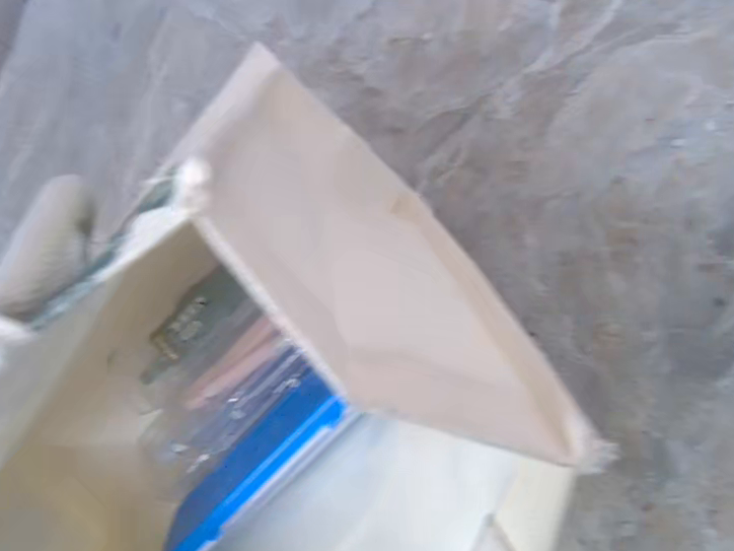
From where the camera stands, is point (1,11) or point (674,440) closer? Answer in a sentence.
The closer one is point (674,440).
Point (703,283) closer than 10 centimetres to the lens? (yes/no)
no
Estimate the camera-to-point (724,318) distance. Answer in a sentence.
I'd estimate 30.6 centimetres.
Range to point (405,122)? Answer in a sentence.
The camera is 45.4 centimetres from point (405,122).
